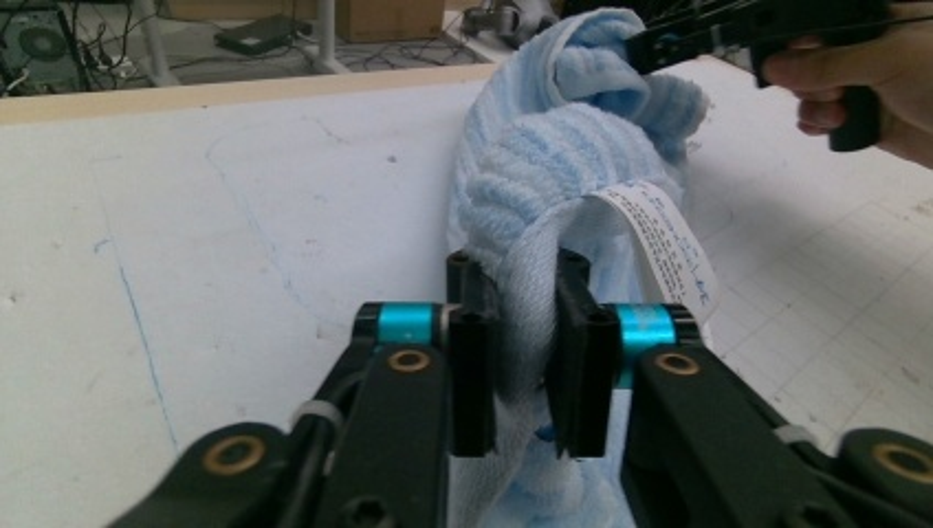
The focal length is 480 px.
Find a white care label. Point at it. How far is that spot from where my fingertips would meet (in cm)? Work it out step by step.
Where the fingertips would meet: pixel (507, 295), depth ≈ 11.4 cm
White care label: pixel (672, 251), depth ≈ 12.4 cm
Forward = object depth - fingertip depth = 12.4 - 11.4 = 1.0 cm
Right of the fingertips ≈ 4.4 cm
Down from the fingertips ≈ -1.1 cm
Total distance = √(forward² + right² + down²) = √(1.0² + 4.4² + (-1.1)²) = 4.6 cm
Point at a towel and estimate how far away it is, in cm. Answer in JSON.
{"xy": [577, 126], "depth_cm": 15.2}
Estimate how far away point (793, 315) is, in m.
0.24
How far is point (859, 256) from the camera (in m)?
0.30
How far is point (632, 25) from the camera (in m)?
0.29
